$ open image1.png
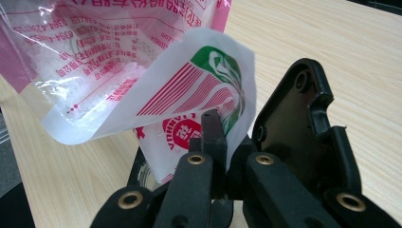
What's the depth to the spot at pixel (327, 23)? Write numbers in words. three hundred sixty-one millimetres
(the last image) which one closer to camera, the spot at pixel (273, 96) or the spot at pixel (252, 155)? the spot at pixel (252, 155)
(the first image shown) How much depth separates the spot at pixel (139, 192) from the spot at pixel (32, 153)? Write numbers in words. two hundred six millimetres
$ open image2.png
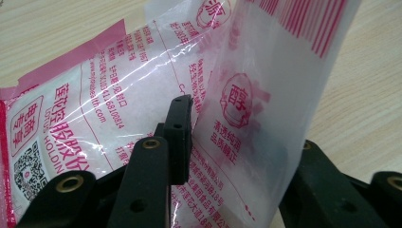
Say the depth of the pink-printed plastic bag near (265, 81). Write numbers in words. sixty-two millimetres
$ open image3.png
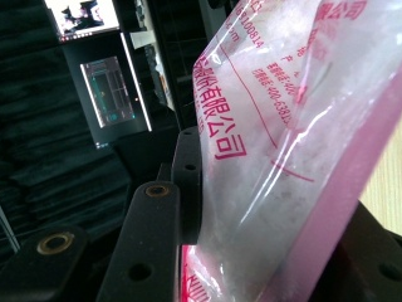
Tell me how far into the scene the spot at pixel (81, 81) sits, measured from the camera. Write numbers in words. one thousand six hundred eighty-four millimetres
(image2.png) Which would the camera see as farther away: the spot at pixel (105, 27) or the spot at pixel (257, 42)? the spot at pixel (105, 27)
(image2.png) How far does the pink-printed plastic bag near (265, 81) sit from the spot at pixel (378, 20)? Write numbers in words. one hundred thirty-seven millimetres
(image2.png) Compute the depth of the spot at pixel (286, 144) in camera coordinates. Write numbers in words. fifty-nine millimetres
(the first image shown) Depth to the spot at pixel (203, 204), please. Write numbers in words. fifty-three millimetres
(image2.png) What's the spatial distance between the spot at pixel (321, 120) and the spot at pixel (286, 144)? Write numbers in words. seventy-one millimetres
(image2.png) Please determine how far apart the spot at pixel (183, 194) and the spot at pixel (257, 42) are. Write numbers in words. seventy-nine millimetres
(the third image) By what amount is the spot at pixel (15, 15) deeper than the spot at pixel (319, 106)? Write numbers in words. one thousand eight hundred seven millimetres
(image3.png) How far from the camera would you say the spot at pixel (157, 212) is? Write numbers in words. seventy millimetres
